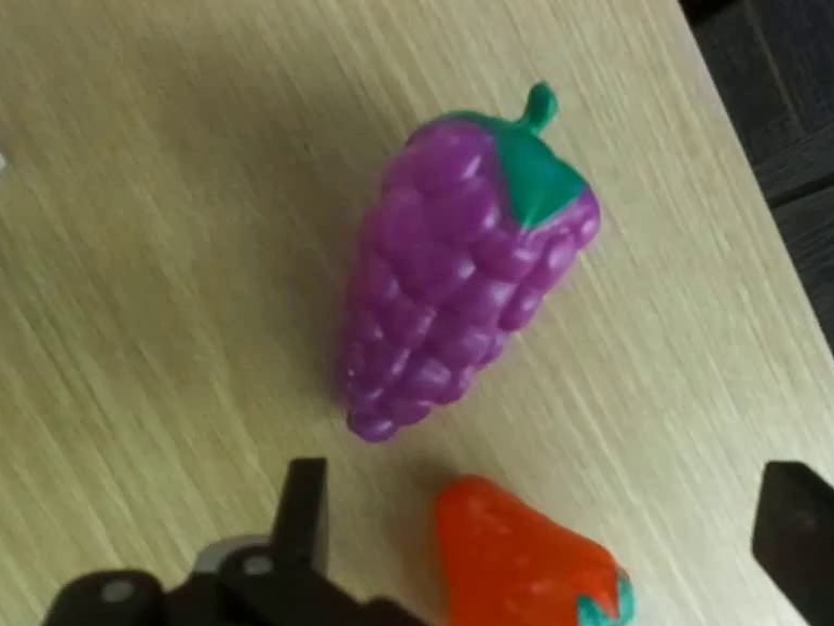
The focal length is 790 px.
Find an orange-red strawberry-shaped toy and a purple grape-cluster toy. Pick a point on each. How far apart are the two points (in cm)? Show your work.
Orange-red strawberry-shaped toy: pixel (513, 572), depth: about 17.4 cm
Purple grape-cluster toy: pixel (453, 281), depth: about 16.6 cm
Gap across the image: about 6.5 cm
Depth gap = 17.4 - 16.6 = 0.8 cm
Total distance = sqrt(gap across the image^2 + depth gap^2) = sqrt(6.5^2 + 0.8^2) = 6.5 cm
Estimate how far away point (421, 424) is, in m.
0.204
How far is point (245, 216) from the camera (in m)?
0.191
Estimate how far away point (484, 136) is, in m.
0.161
